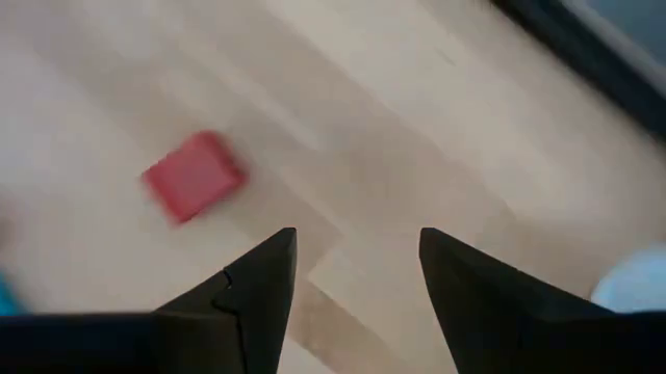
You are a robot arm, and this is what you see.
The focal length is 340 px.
**Question:** What side-to-side motion aligns the claw with the red charger block at (195, 177)? Report lengths in cm.
**Answer:** Left by 10.7 cm

**Question:** What forward distance along the tool axis separates the fingertips from the red charger block at (195, 177)? Report lengths in cm.
**Answer:** About 12.8 cm

